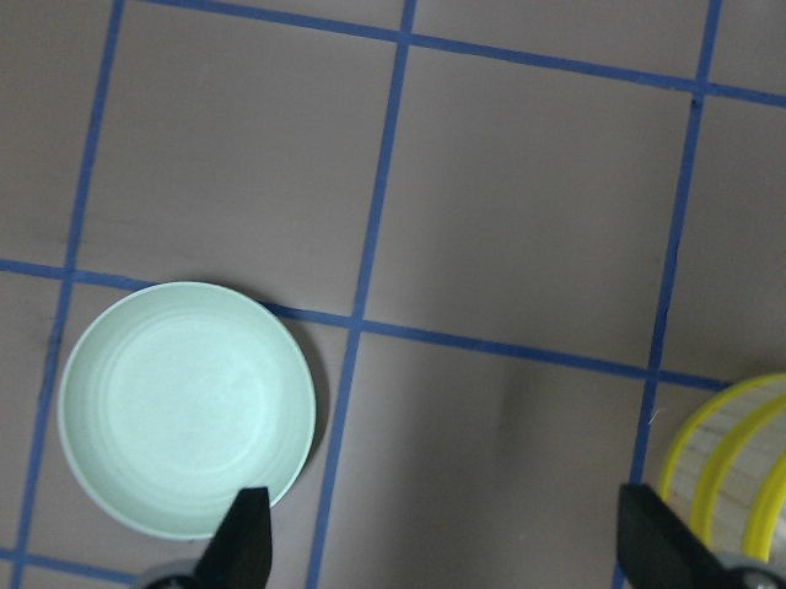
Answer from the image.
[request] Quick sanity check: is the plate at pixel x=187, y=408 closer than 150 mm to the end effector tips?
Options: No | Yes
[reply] No
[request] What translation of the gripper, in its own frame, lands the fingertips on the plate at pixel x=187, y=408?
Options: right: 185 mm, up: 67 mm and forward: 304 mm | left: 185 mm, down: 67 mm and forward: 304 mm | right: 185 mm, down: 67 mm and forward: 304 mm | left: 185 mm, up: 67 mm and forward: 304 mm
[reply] left: 185 mm, down: 67 mm and forward: 304 mm
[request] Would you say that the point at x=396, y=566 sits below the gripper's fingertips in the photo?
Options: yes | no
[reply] yes
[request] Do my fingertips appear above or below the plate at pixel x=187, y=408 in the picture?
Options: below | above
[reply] below
